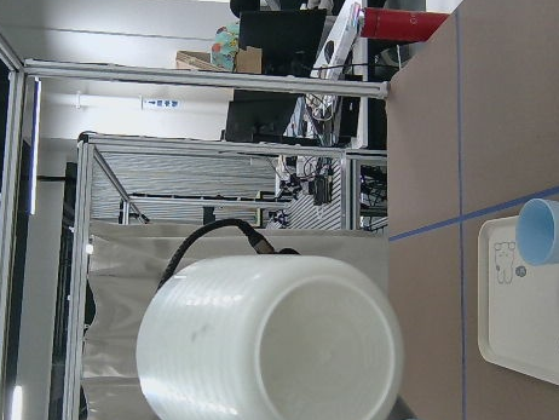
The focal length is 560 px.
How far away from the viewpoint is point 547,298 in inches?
29.70

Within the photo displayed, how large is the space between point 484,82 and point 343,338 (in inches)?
34.04

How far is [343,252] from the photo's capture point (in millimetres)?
1961

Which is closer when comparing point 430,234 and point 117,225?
point 430,234

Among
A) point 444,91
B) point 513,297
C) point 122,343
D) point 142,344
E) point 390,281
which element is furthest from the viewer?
point 122,343

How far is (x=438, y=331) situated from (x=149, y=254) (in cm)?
110.9

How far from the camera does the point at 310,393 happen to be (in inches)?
7.89

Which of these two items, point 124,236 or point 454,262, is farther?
point 124,236

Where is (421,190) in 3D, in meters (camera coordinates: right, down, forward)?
(0.303, -0.041, 1.213)

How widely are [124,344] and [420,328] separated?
1.08 m

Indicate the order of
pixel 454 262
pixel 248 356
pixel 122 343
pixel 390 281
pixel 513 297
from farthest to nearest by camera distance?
1. pixel 122 343
2. pixel 390 281
3. pixel 454 262
4. pixel 513 297
5. pixel 248 356

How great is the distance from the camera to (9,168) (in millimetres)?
1287

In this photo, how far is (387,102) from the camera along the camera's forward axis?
1.46 metres

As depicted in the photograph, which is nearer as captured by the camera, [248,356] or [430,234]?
[248,356]

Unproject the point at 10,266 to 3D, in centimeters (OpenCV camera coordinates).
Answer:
(-62.2, 13.1, 126.3)

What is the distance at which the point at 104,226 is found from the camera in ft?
6.22

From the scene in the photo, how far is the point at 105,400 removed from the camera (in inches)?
71.81

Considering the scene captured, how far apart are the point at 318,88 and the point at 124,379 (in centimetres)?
113.5

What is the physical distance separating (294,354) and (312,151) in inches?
76.73

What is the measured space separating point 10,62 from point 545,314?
3.913ft

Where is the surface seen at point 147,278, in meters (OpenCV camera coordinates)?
(-0.454, 0.236, 1.891)

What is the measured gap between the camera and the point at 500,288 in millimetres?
876

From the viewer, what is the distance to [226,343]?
199mm
